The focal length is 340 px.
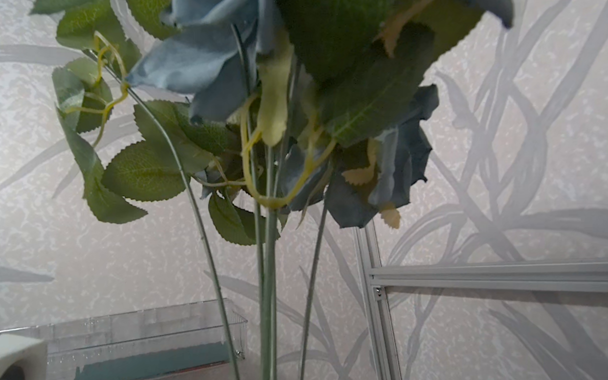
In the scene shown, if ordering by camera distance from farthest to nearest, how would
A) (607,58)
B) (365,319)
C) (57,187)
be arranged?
(365,319), (57,187), (607,58)

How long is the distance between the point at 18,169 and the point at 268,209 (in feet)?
1.918

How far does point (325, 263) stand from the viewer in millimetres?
686

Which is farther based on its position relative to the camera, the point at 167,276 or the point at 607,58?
the point at 167,276

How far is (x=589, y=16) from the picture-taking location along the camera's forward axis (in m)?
0.409

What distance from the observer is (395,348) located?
676 mm

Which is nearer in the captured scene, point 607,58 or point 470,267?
point 607,58

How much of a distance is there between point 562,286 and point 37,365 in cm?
47.6

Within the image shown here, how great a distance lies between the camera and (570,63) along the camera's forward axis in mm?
424

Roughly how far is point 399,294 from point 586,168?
34.6 cm

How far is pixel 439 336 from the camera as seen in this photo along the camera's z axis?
58.8cm

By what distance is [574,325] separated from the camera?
0.426 meters

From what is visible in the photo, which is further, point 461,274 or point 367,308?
point 367,308

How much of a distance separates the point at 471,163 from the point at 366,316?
34.5 cm

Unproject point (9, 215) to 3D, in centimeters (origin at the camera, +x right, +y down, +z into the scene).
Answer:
(-45.5, 3.6, 46.5)

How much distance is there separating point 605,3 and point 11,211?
786 millimetres

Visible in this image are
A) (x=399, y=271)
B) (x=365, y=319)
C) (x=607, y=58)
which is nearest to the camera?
(x=607, y=58)

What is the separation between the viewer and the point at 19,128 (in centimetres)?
49.3

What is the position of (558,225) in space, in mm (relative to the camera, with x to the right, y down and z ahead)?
(297, 41, 439)

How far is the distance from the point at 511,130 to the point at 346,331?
0.428 metres

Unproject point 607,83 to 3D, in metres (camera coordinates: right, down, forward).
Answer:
(0.309, -0.100, 0.398)

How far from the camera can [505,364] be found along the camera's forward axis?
496 mm

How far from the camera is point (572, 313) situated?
0.429 meters
